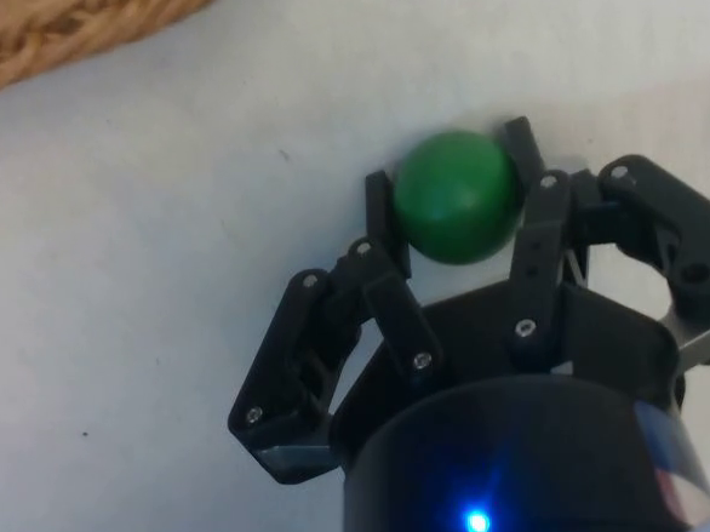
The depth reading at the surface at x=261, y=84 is 23.7cm.
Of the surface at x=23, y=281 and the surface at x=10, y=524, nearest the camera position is the surface at x=23, y=281.
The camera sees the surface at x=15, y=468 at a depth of 34.0cm.
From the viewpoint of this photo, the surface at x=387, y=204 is 24.0cm away.
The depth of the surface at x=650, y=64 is 23.7cm.
